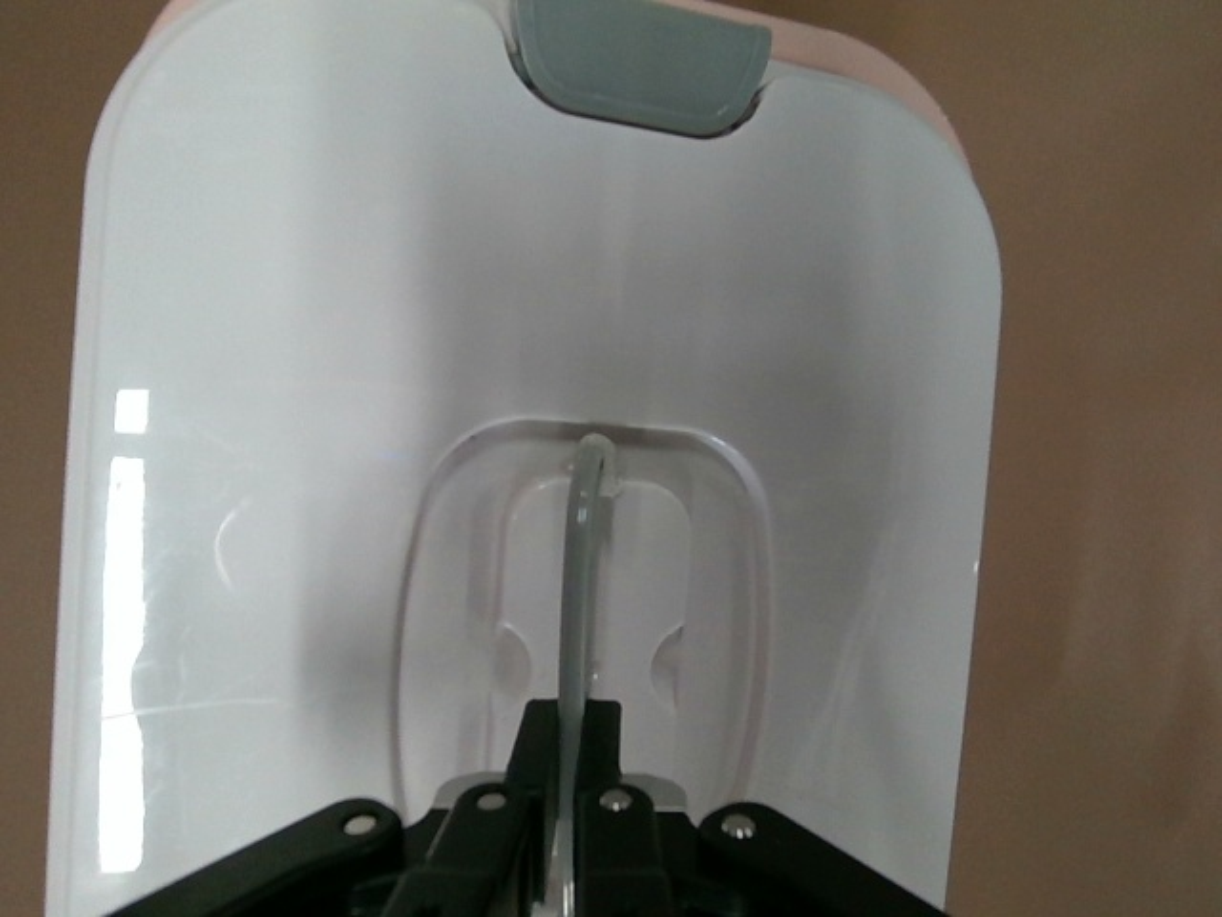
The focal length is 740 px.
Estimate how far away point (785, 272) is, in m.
0.204
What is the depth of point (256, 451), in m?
0.180
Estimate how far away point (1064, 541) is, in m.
0.413
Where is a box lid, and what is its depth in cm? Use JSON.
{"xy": [287, 381], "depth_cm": 18.1}
